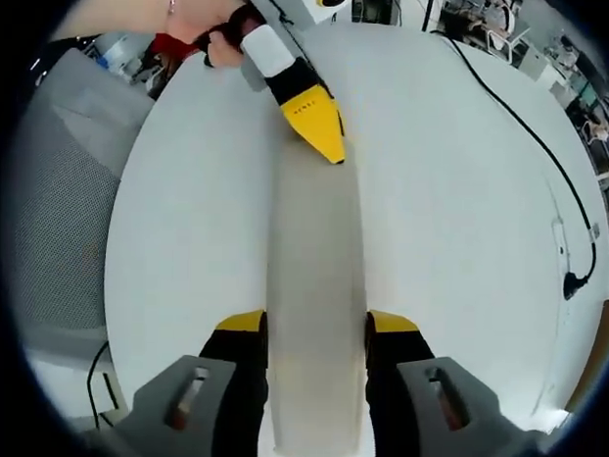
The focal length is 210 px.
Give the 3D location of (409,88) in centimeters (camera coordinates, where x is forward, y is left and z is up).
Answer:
(18.2, -12.4, 16.6)

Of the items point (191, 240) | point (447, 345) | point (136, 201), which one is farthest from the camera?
point (136, 201)

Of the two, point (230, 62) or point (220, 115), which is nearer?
point (230, 62)

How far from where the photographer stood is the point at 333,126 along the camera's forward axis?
11.6 cm

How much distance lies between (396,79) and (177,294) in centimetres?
32.9

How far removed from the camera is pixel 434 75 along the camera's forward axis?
0.617 feet

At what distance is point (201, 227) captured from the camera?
0.534 ft

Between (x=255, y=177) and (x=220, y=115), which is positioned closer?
(x=255, y=177)

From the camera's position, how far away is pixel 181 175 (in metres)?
0.18

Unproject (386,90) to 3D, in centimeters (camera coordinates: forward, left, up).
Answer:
(18.3, -9.1, 15.5)

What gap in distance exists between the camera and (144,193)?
0.19 metres

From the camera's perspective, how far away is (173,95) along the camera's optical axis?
0.24m

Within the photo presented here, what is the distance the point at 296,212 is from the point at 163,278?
5.52 inches

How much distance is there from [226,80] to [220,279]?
264 mm

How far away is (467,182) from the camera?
0.14m

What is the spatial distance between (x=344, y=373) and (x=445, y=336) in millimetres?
87

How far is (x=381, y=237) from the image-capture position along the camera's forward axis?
5.59 inches

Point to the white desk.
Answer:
(185, 237)

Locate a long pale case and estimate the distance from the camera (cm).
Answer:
(316, 237), 11.6 cm

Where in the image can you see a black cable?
(538, 138)
